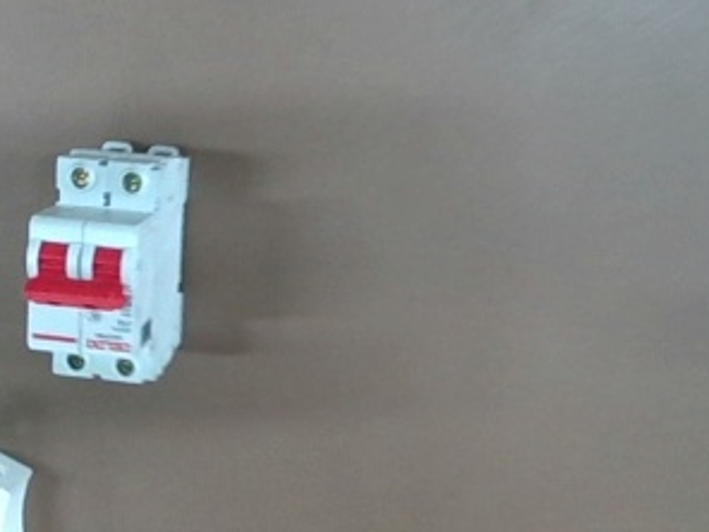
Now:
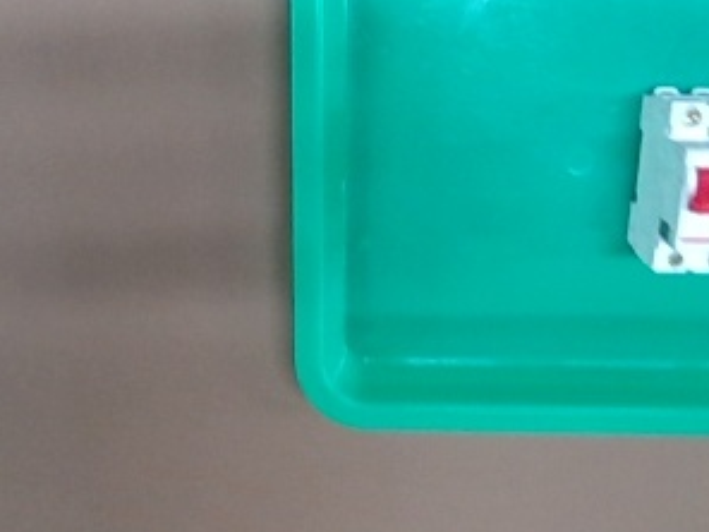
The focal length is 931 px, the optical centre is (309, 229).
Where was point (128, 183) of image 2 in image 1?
[635, 198]
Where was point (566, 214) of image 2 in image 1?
out of view
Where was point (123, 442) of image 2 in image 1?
out of view
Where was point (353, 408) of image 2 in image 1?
out of view
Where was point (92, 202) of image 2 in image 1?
[581, 226]
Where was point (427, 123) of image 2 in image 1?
out of view
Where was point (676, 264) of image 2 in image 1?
out of view
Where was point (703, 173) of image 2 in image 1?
out of view
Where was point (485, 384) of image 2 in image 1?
out of view
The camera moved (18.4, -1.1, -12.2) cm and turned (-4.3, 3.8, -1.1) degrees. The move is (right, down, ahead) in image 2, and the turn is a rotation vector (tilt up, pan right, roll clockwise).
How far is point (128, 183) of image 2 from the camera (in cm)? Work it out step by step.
In image 1: (635, 198)
Lens distortion: small
Corrected for the turn = (635, 198) rotated by (4.3, -3.8, 1.1) degrees = (570, 135)
Parallax in x = 570 - 128 = 442 px
Pixels from centre = 570 - 309 = 261 px
Depth = (focal length * move right - pixels from centre * move ahead) / parallax = (931 * 18.4 - 261 * (-12.2)) / 442 = (17130.4 - (-3184.2)) / 442 = 20314.6 / 442 = 46.0 cm
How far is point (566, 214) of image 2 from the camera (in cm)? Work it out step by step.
In image 1: out of view, so can't triangulate
Estimated depth ≈ 45.3 cm
